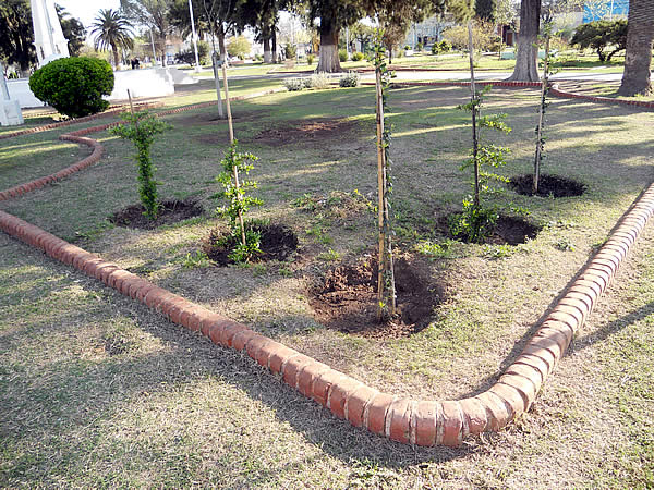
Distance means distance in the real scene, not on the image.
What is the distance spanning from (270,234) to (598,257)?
9.32 ft

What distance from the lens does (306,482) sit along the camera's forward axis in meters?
2.11

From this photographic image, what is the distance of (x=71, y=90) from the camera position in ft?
41.7

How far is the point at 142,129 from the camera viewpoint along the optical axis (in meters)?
5.02

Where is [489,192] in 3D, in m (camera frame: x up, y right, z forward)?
(0.55, 1.69, 5.03)

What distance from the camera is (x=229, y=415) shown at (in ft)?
8.18

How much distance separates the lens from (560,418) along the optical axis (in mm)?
2410

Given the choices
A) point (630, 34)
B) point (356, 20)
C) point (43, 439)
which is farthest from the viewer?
point (356, 20)

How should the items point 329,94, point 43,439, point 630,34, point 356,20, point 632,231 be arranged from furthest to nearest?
point 356,20, point 329,94, point 630,34, point 632,231, point 43,439

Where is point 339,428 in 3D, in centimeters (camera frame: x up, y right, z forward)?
(-91, 6, 241)

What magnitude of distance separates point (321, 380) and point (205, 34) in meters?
61.6

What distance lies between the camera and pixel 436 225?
4.73 m

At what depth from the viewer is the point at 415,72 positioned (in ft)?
86.4

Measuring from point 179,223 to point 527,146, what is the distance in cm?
538

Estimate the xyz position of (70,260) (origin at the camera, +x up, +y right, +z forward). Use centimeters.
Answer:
(-14, -229, 433)

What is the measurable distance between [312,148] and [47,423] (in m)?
6.41

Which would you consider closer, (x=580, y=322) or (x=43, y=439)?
(x=43, y=439)

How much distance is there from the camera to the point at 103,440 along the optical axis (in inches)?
92.9

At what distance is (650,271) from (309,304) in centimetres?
264

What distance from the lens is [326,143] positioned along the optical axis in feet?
28.1

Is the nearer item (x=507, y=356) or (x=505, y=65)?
(x=507, y=356)

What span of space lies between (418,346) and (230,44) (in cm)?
6594
